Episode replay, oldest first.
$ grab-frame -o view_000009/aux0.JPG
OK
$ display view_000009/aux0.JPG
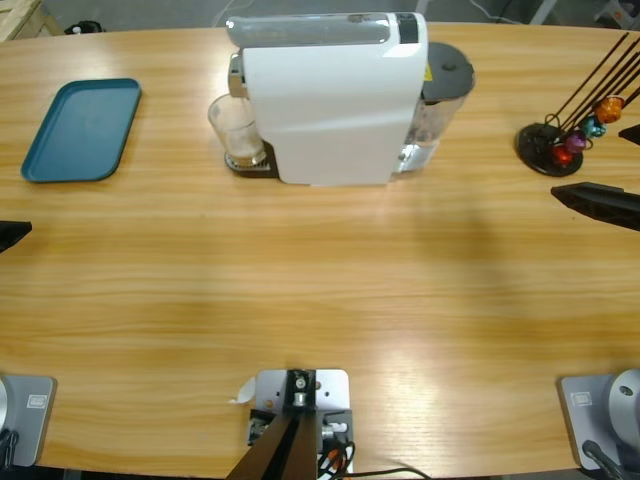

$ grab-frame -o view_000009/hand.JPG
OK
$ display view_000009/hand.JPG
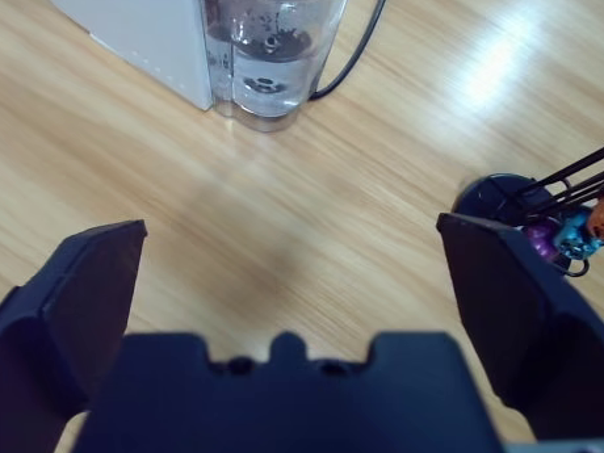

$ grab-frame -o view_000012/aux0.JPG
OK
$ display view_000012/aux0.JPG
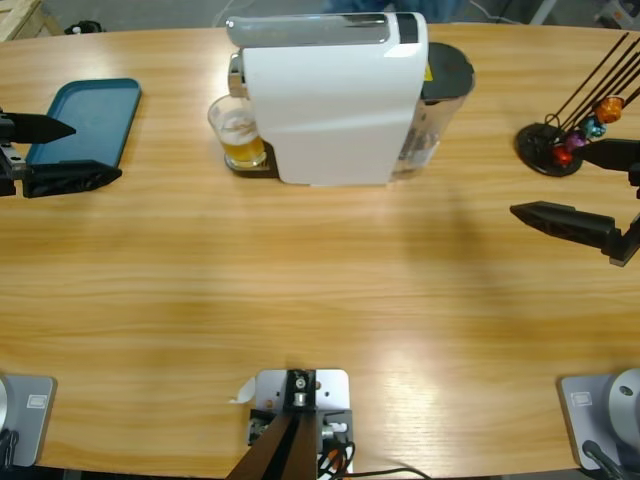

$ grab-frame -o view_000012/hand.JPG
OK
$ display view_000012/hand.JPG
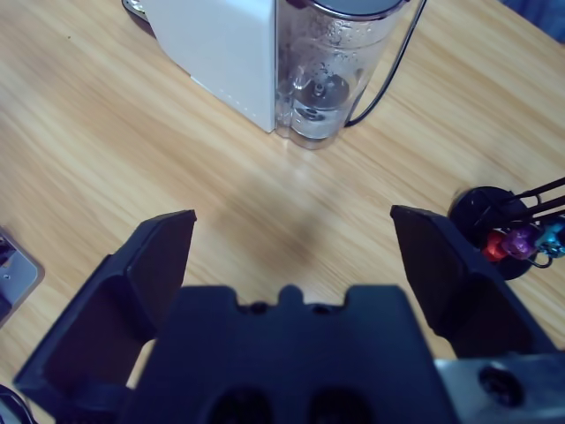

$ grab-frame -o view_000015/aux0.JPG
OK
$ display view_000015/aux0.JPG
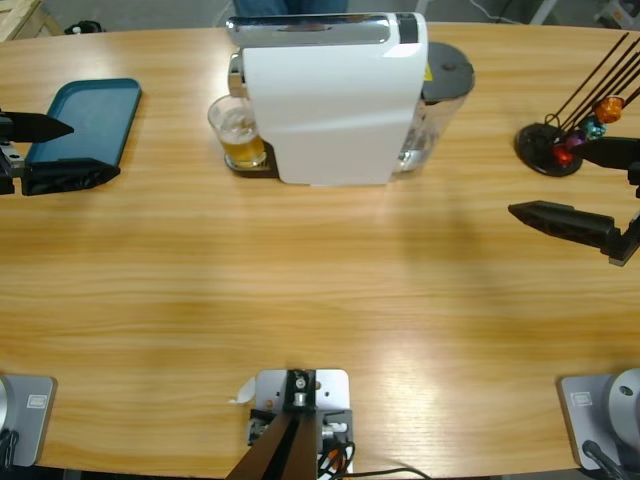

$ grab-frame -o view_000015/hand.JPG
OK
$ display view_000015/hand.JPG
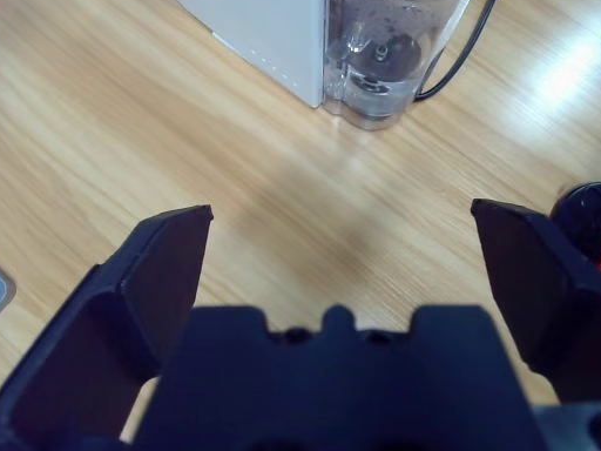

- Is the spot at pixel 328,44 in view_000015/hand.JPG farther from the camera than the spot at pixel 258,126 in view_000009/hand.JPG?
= no
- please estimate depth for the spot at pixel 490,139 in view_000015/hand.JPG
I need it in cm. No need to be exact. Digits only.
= 31
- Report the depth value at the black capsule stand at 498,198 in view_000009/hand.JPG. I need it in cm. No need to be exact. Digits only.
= 35
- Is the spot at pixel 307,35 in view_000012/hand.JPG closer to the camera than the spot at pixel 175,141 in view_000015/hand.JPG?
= yes
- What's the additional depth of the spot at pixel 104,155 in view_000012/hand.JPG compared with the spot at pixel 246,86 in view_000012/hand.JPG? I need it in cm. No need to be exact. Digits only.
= 4
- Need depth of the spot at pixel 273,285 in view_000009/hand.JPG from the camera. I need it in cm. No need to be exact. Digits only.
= 31
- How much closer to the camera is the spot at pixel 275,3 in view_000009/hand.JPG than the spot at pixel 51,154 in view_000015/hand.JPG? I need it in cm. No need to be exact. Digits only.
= 11
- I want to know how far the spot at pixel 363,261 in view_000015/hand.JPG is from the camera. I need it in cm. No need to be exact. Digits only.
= 29
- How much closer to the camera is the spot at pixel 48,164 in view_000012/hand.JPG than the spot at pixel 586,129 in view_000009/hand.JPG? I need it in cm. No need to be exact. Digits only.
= 11
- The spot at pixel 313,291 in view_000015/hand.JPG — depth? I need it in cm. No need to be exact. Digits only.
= 29
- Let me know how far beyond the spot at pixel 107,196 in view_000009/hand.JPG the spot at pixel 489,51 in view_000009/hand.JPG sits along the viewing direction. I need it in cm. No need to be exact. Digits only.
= 10
